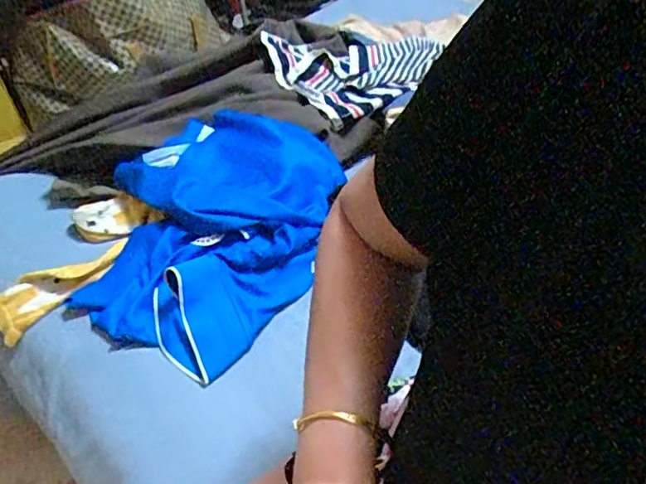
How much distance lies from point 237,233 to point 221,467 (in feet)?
1.025

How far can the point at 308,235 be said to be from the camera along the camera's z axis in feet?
2.618

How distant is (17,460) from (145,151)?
2.457 feet

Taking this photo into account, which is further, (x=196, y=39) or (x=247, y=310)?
(x=196, y=39)

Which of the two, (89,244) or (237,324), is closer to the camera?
(237,324)

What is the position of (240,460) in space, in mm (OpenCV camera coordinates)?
(-93, 244, 633)

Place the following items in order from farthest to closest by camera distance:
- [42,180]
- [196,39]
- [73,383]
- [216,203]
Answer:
[196,39] → [42,180] → [216,203] → [73,383]

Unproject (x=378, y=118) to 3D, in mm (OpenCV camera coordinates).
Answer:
(93, -206, 947)

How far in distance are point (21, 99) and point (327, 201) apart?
51.95 inches

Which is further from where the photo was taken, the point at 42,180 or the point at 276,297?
the point at 42,180

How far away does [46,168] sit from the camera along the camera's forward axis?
35.87 inches

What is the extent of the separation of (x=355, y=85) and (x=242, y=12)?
5.248 feet

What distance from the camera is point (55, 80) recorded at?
164.4 centimetres

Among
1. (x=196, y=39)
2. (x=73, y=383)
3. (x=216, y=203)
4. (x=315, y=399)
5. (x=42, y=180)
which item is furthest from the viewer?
(x=196, y=39)

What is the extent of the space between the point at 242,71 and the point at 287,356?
499 mm

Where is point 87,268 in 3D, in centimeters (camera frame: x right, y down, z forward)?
(-33.4, 3.8, 80.4)

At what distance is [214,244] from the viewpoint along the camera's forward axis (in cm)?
79.7

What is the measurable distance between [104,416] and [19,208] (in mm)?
421

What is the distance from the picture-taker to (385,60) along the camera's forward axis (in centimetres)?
106.0

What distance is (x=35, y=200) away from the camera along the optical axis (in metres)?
0.908

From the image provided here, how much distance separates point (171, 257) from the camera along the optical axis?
2.605 feet

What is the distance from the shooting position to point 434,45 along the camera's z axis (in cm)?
111.2

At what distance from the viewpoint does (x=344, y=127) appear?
3.044 feet
